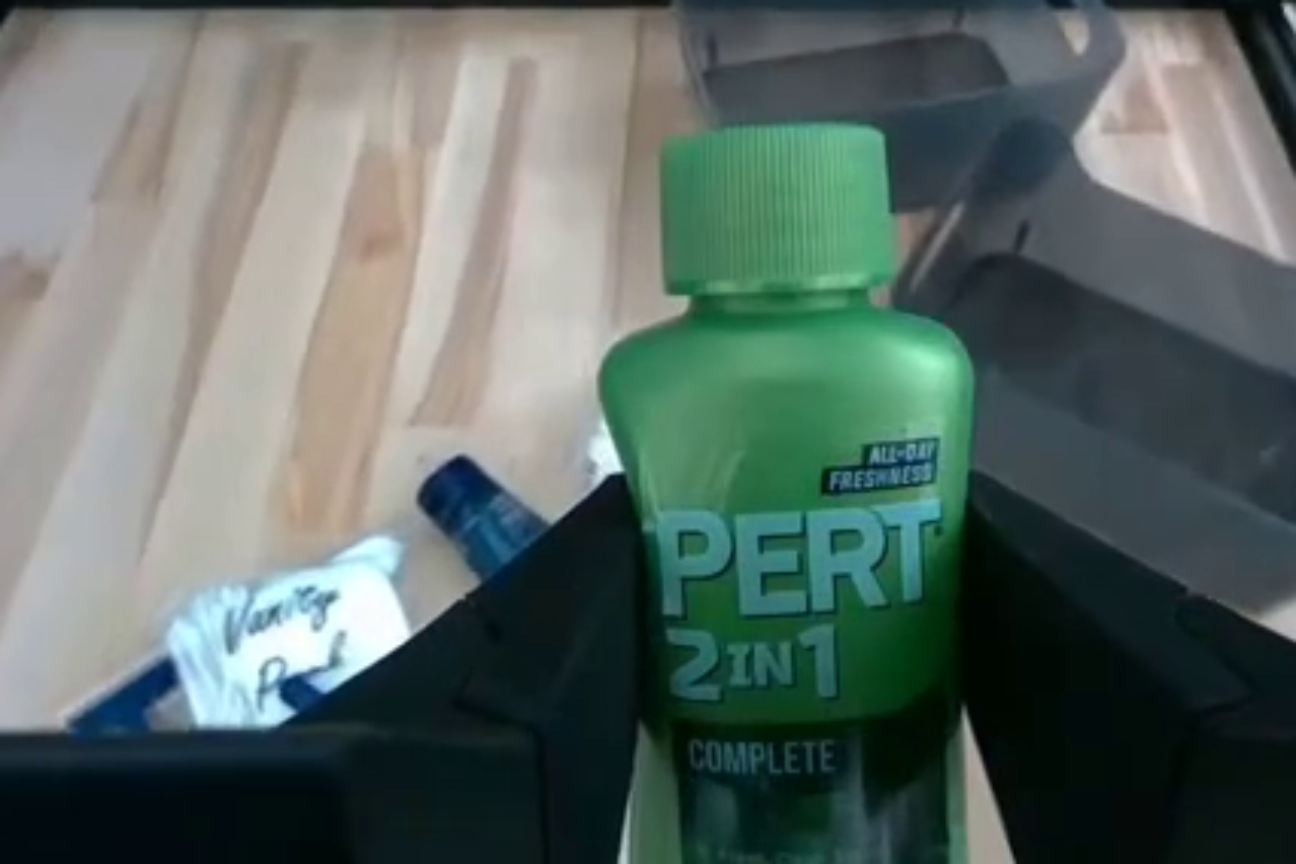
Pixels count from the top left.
Not the length, the width: how wide is the cap at (774, 187)? -> 1.5 cm
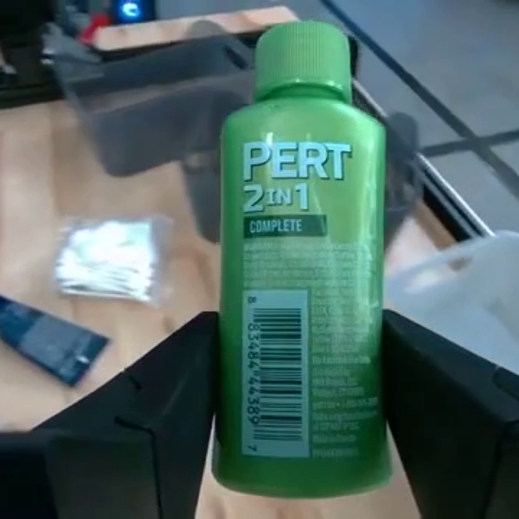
Not the length, the width: how wide is the white packet at (110, 258)? -> 8.5 cm
